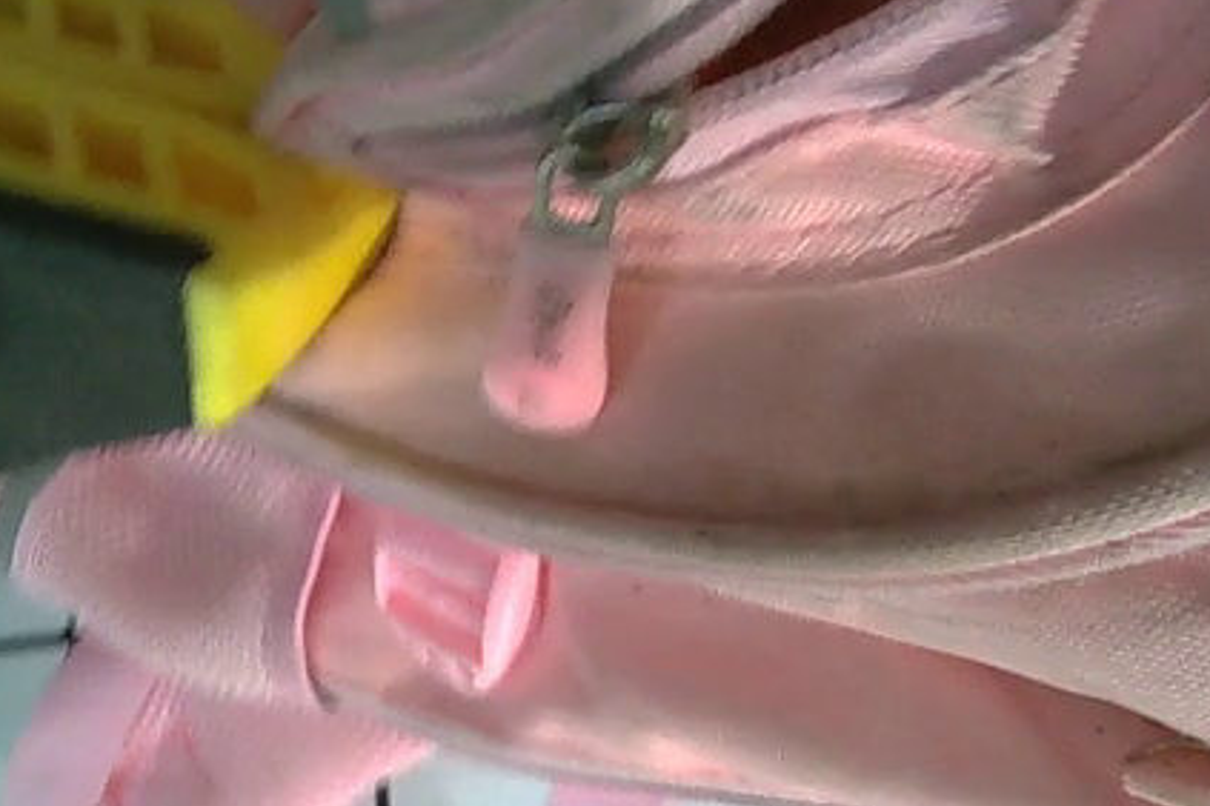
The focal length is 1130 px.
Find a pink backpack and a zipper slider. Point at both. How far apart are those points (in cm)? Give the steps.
Pink backpack: at (845, 395), depth: about 11.3 cm
Zipper slider: at (544, 367), depth: about 12.4 cm
Gap across the image: about 3.0 cm
Depth gap = 12.4 - 11.3 = 1.1 cm
Distance = sqrt(gap across the image^2 + depth gap^2) = sqrt(3.0^2 + 1.1^2) = 3.2 cm
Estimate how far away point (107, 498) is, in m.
0.25
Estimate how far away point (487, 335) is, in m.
0.13
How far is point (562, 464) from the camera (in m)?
0.13
